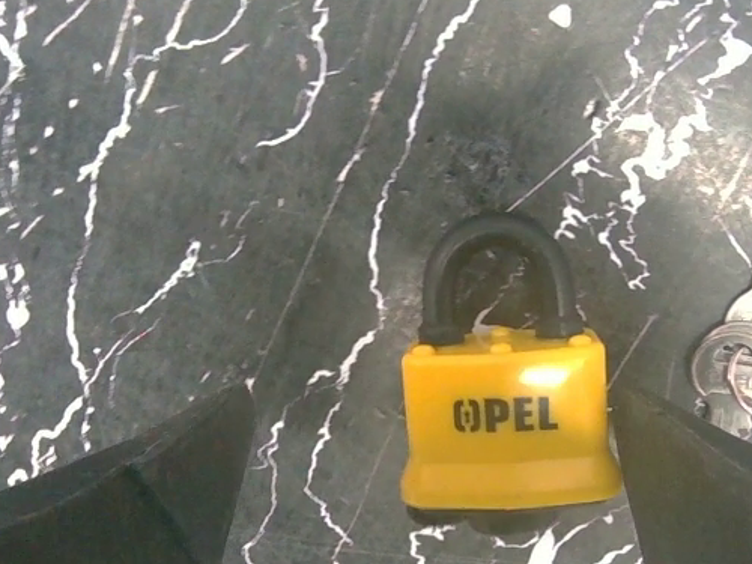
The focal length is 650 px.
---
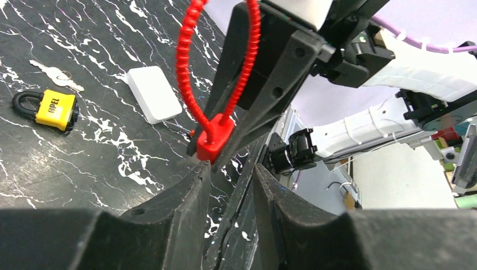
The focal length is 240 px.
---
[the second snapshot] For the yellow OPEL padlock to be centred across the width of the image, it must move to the right.
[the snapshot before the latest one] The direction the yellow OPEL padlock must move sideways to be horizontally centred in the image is left.
